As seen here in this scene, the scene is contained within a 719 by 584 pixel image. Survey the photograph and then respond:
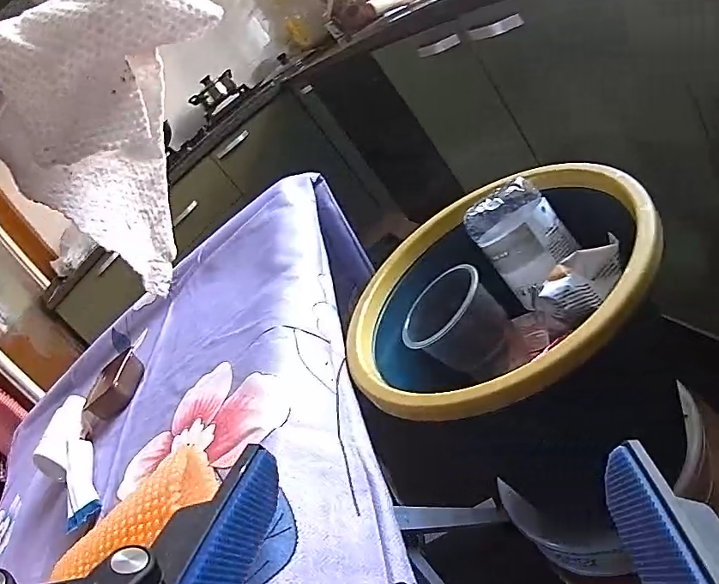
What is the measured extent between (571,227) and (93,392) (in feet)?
1.633

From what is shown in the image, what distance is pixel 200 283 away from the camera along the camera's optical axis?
603 millimetres

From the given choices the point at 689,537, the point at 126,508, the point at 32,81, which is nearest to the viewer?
the point at 689,537

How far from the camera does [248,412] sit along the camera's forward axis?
310 mm

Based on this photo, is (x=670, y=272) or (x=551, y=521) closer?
(x=551, y=521)

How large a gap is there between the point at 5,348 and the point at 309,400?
1603 mm

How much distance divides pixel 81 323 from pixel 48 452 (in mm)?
1716

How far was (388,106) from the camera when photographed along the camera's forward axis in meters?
1.323

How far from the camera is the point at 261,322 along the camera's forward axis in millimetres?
396

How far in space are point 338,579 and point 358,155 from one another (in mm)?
1780

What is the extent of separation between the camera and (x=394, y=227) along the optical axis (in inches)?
85.50

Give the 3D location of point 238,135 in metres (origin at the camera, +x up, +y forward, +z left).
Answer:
(0.610, 1.970, 0.481)

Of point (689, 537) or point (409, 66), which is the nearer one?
point (689, 537)

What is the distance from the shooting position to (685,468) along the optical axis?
15.16 inches

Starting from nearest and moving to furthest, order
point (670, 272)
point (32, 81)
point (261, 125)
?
point (32, 81)
point (670, 272)
point (261, 125)

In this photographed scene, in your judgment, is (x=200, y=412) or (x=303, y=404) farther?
(x=200, y=412)

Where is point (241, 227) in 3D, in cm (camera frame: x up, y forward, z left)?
(7.6, 61.1, 14.0)

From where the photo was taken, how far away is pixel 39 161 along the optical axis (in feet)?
0.595

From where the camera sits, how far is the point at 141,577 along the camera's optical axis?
0.238 feet

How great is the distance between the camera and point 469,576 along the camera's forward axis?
870 mm

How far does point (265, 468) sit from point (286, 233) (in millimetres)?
413

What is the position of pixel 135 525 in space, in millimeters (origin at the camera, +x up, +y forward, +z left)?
(-119, 241, 122)

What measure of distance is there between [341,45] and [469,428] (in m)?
1.257
